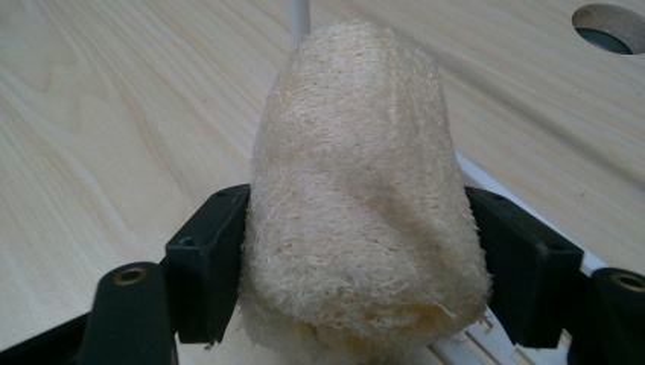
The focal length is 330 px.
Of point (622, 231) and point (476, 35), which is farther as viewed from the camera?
point (476, 35)

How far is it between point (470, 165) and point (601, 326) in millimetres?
94

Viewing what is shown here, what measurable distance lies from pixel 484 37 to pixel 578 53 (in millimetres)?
54

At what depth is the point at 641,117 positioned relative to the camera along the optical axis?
0.17 meters

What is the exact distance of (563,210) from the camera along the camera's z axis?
148 mm

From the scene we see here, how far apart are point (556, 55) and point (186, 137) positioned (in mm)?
215

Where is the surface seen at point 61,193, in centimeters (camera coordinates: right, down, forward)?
(-12.4, 0.6, 15.6)

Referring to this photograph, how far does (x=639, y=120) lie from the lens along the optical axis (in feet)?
0.56

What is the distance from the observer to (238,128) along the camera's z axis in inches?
6.79

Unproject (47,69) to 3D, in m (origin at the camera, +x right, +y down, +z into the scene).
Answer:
(-0.164, -0.068, 0.196)

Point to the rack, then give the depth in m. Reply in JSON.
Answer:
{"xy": [300, 19], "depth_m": 0.115}

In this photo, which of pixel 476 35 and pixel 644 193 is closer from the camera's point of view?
pixel 644 193

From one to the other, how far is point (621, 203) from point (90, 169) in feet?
0.82

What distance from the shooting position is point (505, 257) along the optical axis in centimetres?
7.2

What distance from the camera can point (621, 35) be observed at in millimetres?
214

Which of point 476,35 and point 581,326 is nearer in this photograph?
point 581,326

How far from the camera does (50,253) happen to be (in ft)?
0.47

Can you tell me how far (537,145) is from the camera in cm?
16.4
